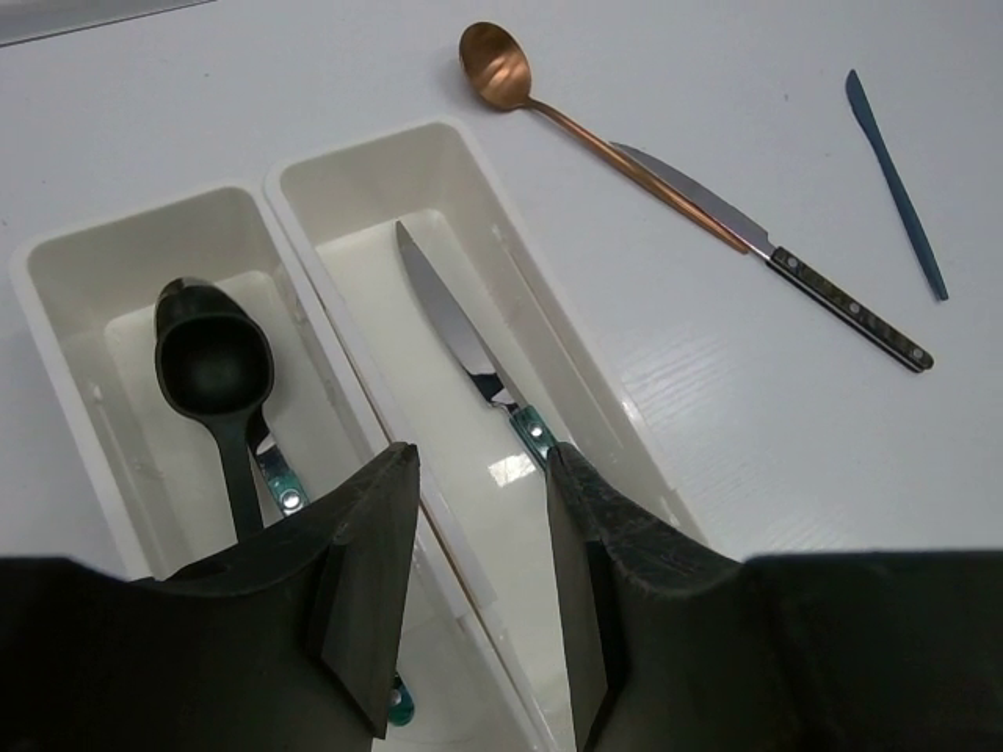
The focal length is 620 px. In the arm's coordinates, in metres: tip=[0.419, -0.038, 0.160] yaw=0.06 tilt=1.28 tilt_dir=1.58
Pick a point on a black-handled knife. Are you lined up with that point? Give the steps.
Black-handled knife: at (768, 251)
Spot straight below the gripper: (453, 512)
Offset right in the image ≈ 0.192 m
Offset up in the image ≈ 0.171 m
Image right, in the arm's axes = (cos(yaw), sin(yaw)) = (cos(0.06), sin(0.06)) = (0.998, 0.060)
Image up, in the arm's axes = (-sin(yaw), cos(yaw)) = (-0.060, 0.998)
Move = offset right * image right + offset up * image up = 0.192 * (0.998, 0.060) + 0.171 * (-0.060, 0.998) = (0.181, 0.182) m
Target = tip + move = (0.419, -0.038) + (0.181, 0.182) = (0.600, 0.144) m
Distance to move = sqrt(0.181^2 + 0.182^2) = 0.257 m
Lined up (within 0.02 m)? 0.257 >= 0.02, so no
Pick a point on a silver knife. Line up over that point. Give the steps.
Silver knife: at (453, 337)
Spot straight below the gripper: (453, 512)
Offset right in the image ≈ 0.002 m
Offset up in the image ≈ 0.096 m
Image right, in the arm's axes = (cos(yaw), sin(yaw)) = (cos(0.06), sin(0.06)) = (0.998, 0.060)
Image up, in the arm's axes = (-sin(yaw), cos(yaw)) = (-0.060, 0.998)
Move = offset right * image right + offset up * image up = 0.002 * (0.998, 0.060) + 0.096 * (-0.060, 0.998) = (-0.004, 0.096) m
Target = tip + move = (0.419, -0.038) + (-0.004, 0.096) = (0.415, 0.058) m
Distance to move = sqrt((-0.004)^2 + 0.096^2) = 0.096 m
Lined up already (within 0.02 m)? 0.096 >= 0.02, so no
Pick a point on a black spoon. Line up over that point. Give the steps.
Black spoon: at (217, 359)
Spot straight below the gripper: (453, 512)
Offset right in the image ≈ -0.100 m
Offset up in the image ≈ 0.067 m
Image right, in the arm's axes = (cos(yaw), sin(yaw)) = (cos(0.06), sin(0.06)) = (0.998, 0.060)
Image up, in the arm's axes = (-sin(yaw), cos(yaw)) = (-0.060, 0.998)
Move = offset right * image right + offset up * image up = -0.100 * (0.998, 0.060) + 0.067 * (-0.060, 0.998) = (-0.104, 0.061) m
Target = tip + move = (0.419, -0.038) + (-0.104, 0.061) = (0.315, 0.023) m
Distance to move = sqrt((-0.104)^2 + 0.061^2) = 0.121 m
Lined up already (within 0.02 m)? 0.121 >= 0.02, so no
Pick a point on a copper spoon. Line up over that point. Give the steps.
Copper spoon: at (494, 63)
Spot straight below the gripper: (453, 512)
Offset right in the image ≈ 0.020 m
Offset up in the image ≈ 0.262 m
Image right, in the arm's axes = (cos(yaw), sin(yaw)) = (cos(0.06), sin(0.06)) = (0.998, 0.060)
Image up, in the arm's axes = (-sin(yaw), cos(yaw)) = (-0.060, 0.998)
Move = offset right * image right + offset up * image up = 0.020 * (0.998, 0.060) + 0.262 * (-0.060, 0.998) = (0.004, 0.263) m
Target = tip + move = (0.419, -0.038) + (0.004, 0.263) = (0.423, 0.225) m
Distance to move = sqrt(0.004^2 + 0.263^2) = 0.263 m
Lined up already (within 0.02 m)? 0.263 >= 0.02, so no
